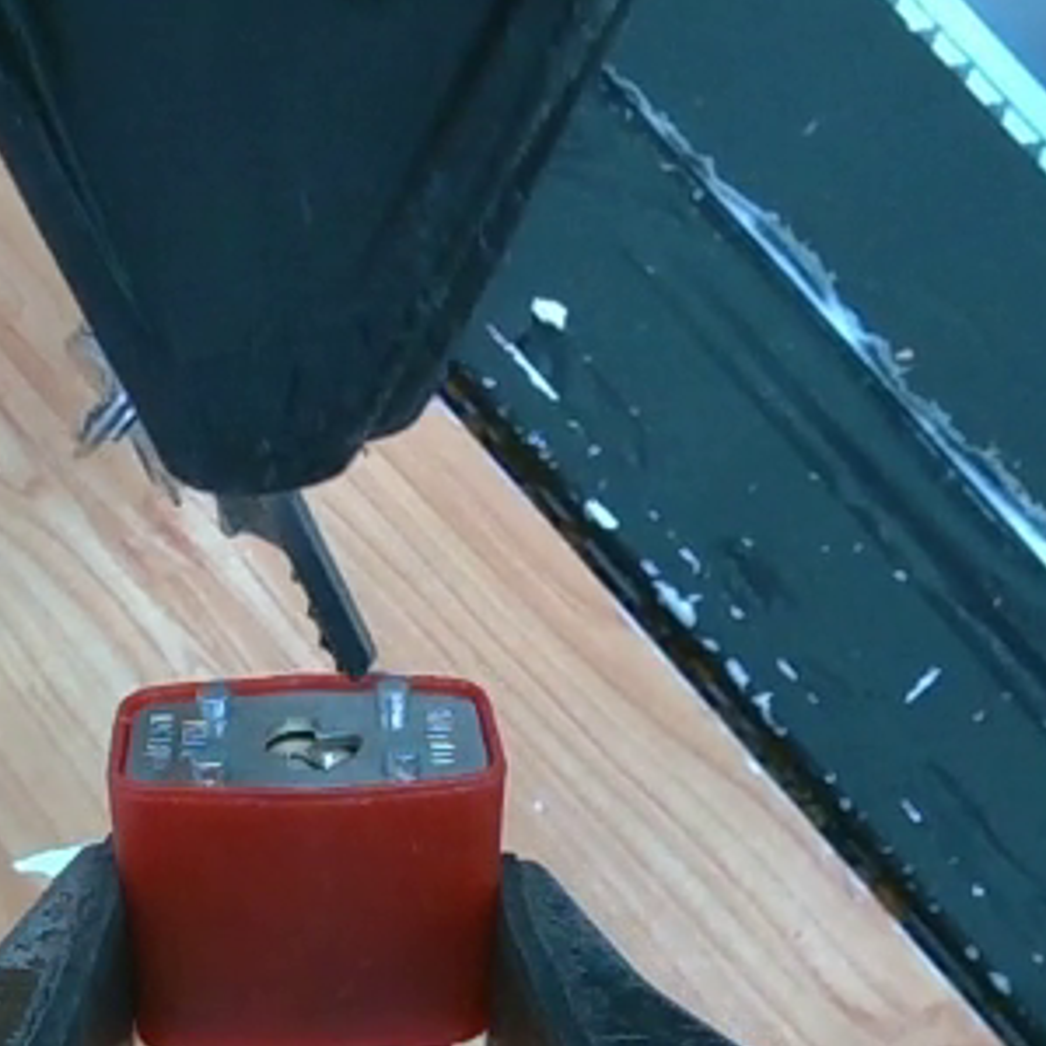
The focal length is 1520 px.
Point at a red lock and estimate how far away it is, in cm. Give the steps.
Pixel: (302, 785)
Opposite edges: (117, 865), (498, 865)
Size in the image = 498 - 117 = 381 px
Physical size: about 3.2 cm
Depth = focal length * physical size / size in the image = 1520 * 3.2 / 381 = 12.8 cm
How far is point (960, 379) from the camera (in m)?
0.302
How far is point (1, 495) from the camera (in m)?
0.304
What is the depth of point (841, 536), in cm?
30.2
